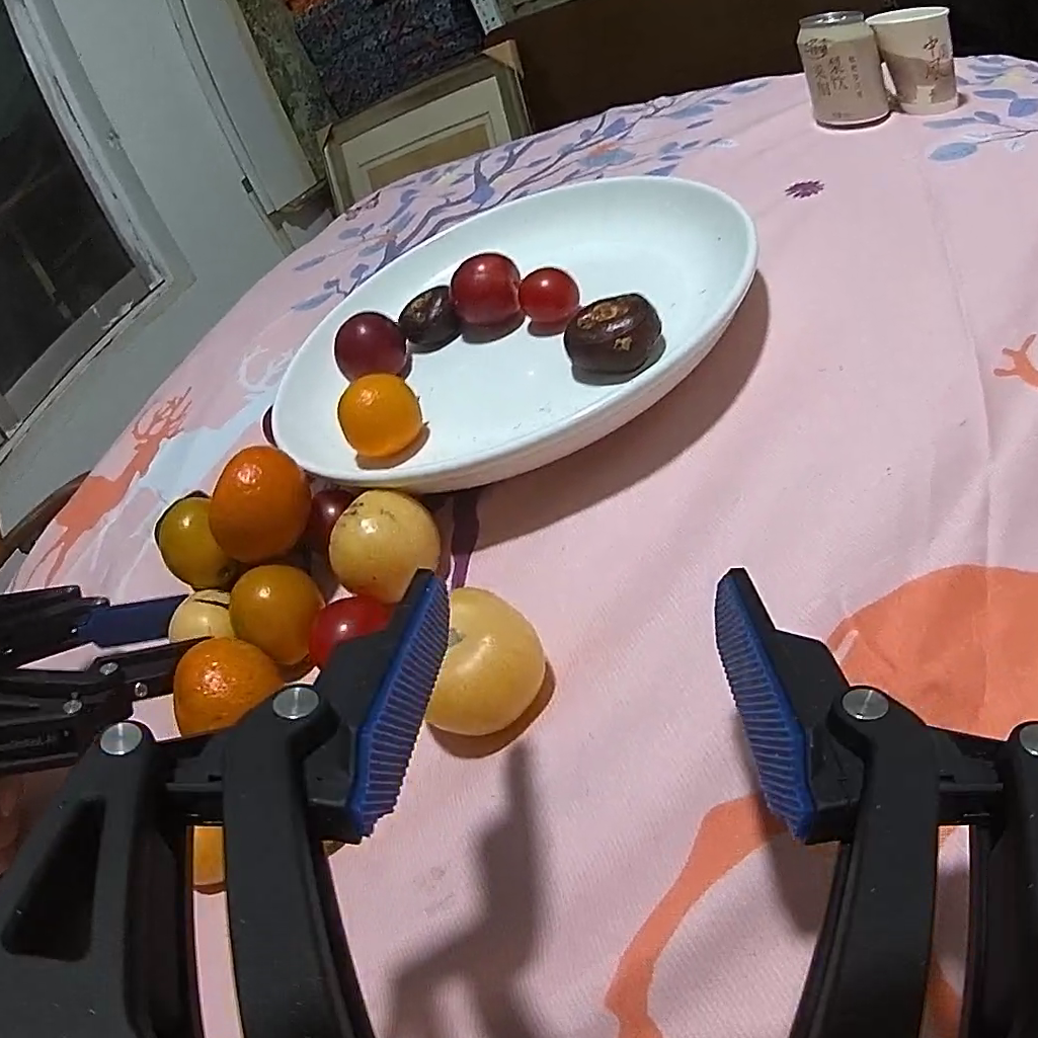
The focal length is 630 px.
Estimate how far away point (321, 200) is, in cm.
164.0
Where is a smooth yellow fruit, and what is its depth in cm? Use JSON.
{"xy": [492, 670], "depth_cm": 15.1}
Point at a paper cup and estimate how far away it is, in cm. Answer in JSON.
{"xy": [914, 40], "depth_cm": 36.0}
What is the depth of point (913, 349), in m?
0.22
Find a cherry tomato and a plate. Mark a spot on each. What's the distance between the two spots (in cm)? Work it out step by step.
Cherry tomato: at (487, 282), depth ≈ 30.9 cm
Plate: at (504, 405), depth ≈ 27.4 cm
Gap across the image ≈ 6.5 cm
Depth gap = 30.9 − 27.4 = 3.5 cm
Total distance = √(gap across the image² + depth gap²) = √(6.5² + 3.5²) = 7.4 cm
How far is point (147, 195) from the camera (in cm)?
116.2
